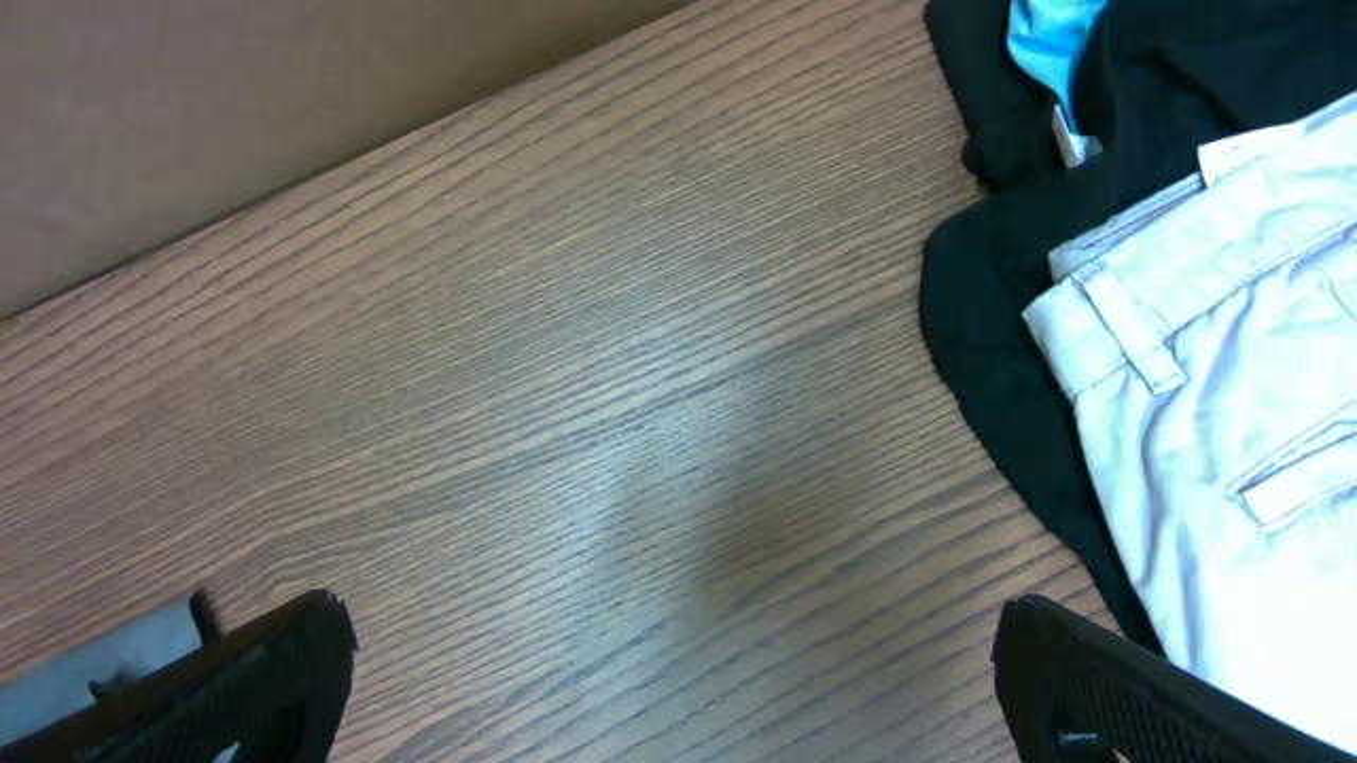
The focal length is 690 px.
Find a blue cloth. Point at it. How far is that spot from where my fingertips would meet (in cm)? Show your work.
Where the fingertips would meet: pixel (670, 631), depth ≈ 9.5 cm
Blue cloth: pixel (1044, 43), depth ≈ 28.4 cm
Forward = object depth - fingertip depth = 28.4 - 9.5 = 18.9 cm
Right of the fingertips ≈ 15.6 cm
Down from the fingertips ≈ -17.5 cm
Total distance = √(forward² + right² + down²) = √(18.9² + 15.6² + (-17.5)²) = 30.1 cm
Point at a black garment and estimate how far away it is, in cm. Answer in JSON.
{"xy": [1203, 71], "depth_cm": 26.8}
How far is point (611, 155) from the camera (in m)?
0.32
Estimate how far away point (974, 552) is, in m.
0.29
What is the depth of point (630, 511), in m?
0.30
